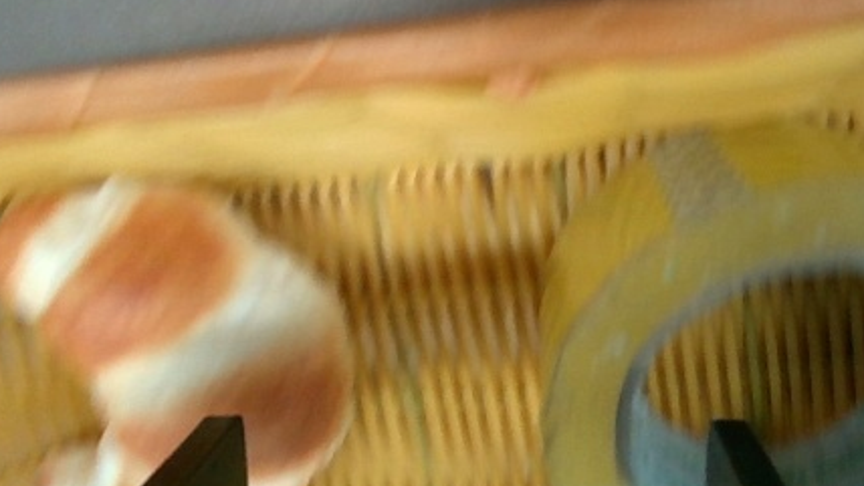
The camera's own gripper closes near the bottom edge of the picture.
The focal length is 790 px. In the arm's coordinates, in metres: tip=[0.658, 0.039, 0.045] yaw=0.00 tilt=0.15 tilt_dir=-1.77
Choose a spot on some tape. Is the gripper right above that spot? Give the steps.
Tape: at (822, 374)
Where the gripper would land: (491, 361)
Error right in the image ≈ 0.089 m
Error up in the image ≈ -0.005 m
Image right, in the arm's axes = (cos(yaw), sin(yaw)) = (cos(0.00), sin(0.00)) = (1.000, 0.000)
Image up, in the arm's axes = (-sin(yaw), cos(yaw)) = (0.000, 1.000)
Move = error right · image right + error up · image up = 0.089 · (1.000, 0.000) + (-0.005) · (0.000, 1.000) = (0.089, -0.005) m
New position = tip + move = (0.658, 0.039) + (0.089, -0.005) = (0.747, 0.034) m
Distance to move = √(0.089² + (-0.005)²) = 0.089 m
Lined up (within 0.02 m)? 0.089 ≥ 0.02, so no
